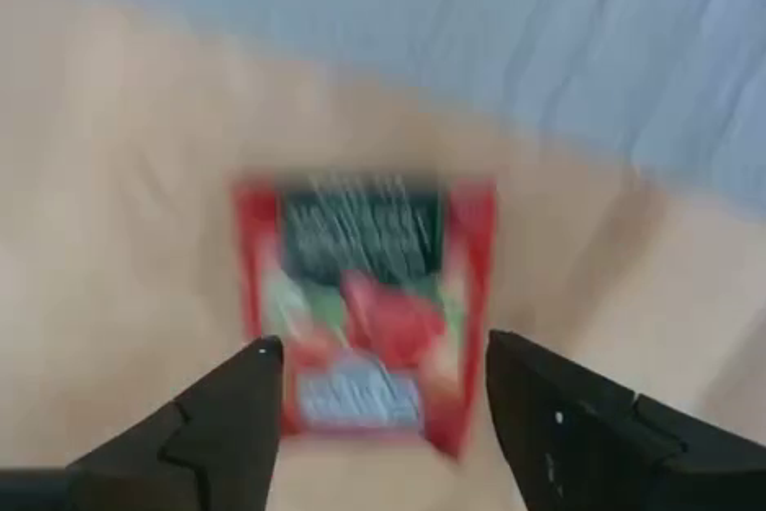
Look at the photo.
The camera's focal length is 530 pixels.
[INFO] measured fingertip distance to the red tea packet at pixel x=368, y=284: 2.6 cm
